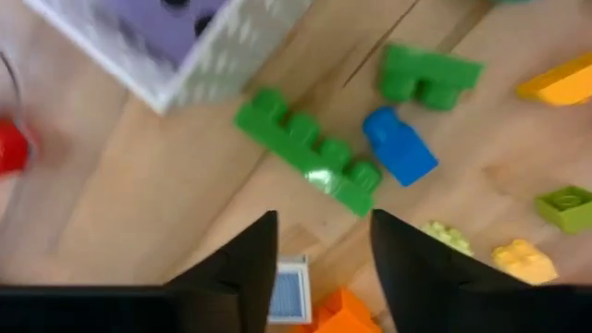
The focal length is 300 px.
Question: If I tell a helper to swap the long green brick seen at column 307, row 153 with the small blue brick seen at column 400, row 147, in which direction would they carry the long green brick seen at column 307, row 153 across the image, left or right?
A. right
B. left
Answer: A

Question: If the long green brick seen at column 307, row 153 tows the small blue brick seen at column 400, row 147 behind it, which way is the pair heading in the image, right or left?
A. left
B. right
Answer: A

